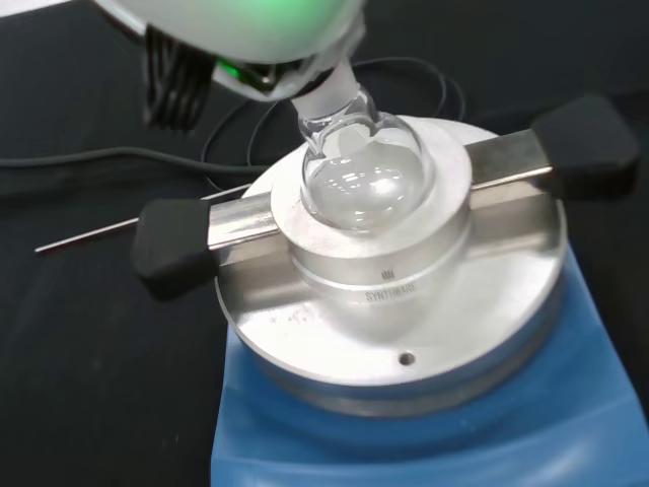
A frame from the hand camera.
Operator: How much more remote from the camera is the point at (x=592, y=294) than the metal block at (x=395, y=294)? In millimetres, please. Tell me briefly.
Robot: 88 mm behind.
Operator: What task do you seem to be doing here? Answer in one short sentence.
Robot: Placing a round-bottom glass flask into, or lifting it out of, a metal holder.
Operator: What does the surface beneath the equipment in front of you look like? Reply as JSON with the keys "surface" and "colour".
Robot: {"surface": "flat tabletop or bench", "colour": "black"}
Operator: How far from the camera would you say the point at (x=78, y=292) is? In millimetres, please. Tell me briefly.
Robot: 396 mm.
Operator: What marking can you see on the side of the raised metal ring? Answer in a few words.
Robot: A small logo above the word SYNTHWARE
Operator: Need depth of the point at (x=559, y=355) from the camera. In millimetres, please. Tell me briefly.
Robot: 247 mm from the camera.
